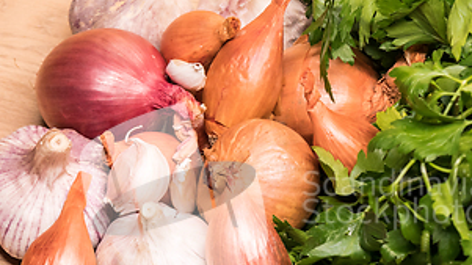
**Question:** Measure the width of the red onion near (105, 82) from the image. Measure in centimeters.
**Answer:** Around 4.4 centimetres.

